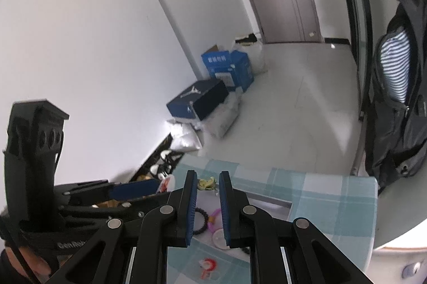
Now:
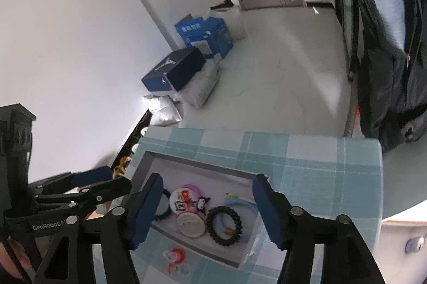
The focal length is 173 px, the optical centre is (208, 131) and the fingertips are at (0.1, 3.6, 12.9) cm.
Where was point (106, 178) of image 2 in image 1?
[149, 193]
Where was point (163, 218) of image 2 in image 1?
[199, 233]
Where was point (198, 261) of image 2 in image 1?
[228, 269]
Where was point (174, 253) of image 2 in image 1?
[208, 262]
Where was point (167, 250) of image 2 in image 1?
[201, 259]
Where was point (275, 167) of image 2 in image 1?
[293, 197]
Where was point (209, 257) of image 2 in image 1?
[238, 265]
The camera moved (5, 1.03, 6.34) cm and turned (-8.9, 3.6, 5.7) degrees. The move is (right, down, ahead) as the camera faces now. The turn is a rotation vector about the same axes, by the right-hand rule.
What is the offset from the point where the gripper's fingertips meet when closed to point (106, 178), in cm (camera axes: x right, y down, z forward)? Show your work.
Same point in image 1: (149, 193)
Lens distortion: too large to triangulate
Depth ≈ 19.2 cm
Right of the camera ≈ -13.3 cm
Down from the camera ≈ 6.2 cm
Offset = (right, down, depth) - fingertips = (-13.3, 6.2, 19.2) - (0.1, 3.6, 12.9) = (-13.4, 2.6, 6.3) cm
Between the fingers? no
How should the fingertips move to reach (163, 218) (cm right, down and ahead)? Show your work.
Same point in image 1: (199, 233)
Lens distortion: too large to triangulate
Depth ≈ 22.9 cm
Right of the camera ≈ -6.7 cm
Down from the camera ≈ 13.1 cm
Offset = (right, down, depth) - fingertips = (-6.7, 13.1, 22.9) - (0.1, 3.6, 12.9) = (-6.8, 9.5, 10.0) cm
Between the fingers? no
